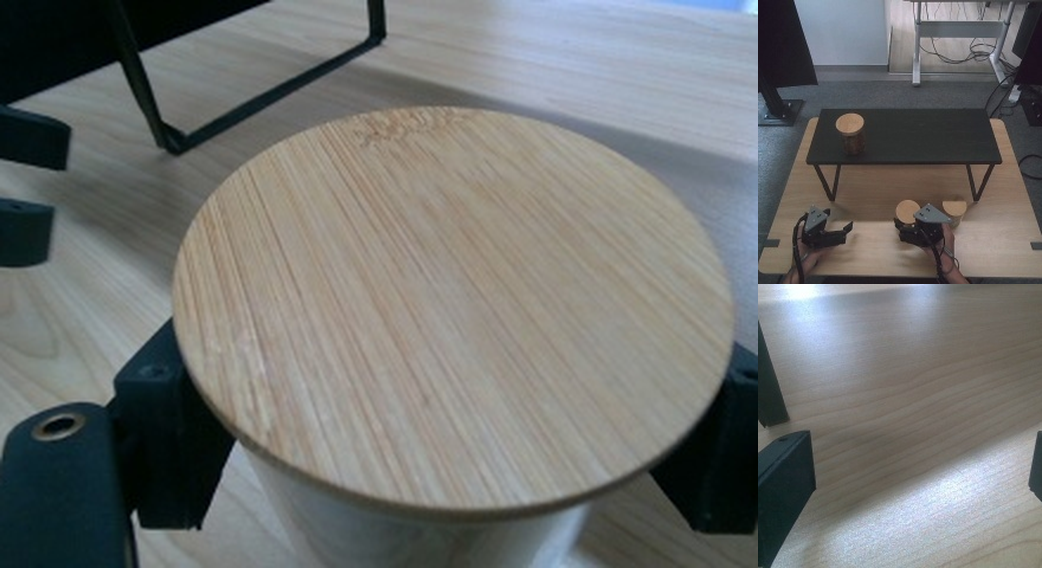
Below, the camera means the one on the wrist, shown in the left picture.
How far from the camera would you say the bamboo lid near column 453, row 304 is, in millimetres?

Approximately 68 millimetres.

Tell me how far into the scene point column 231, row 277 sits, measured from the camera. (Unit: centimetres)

Maybe 7.2 centimetres.

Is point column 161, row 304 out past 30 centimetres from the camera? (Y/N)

N

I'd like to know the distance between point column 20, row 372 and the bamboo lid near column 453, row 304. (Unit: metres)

It comes to 0.191 metres.

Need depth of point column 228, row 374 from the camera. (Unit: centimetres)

It's about 6.1 centimetres away.

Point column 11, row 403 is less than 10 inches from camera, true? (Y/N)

Y

